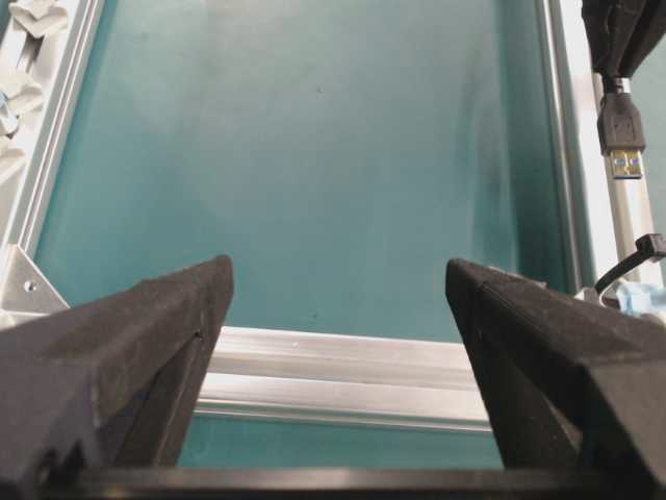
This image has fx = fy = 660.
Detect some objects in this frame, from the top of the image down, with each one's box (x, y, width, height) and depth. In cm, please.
1. silver metal corner bracket: [0, 0, 104, 327]; 30.6 cm
2. silver aluminum frame: [0, 0, 652, 432]; 25.7 cm
3. black cable tie: [594, 233, 72, 63]; 20.7 cm

